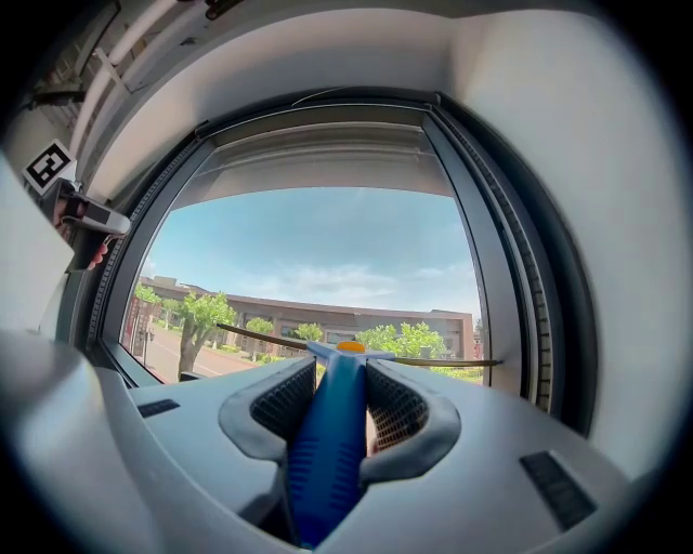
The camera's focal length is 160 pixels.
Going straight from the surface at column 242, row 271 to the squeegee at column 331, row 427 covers 40 cm.
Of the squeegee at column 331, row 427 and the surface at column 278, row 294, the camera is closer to the squeegee at column 331, row 427.
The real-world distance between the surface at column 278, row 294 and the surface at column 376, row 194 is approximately 33 cm.
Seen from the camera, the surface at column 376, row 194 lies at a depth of 37 cm.
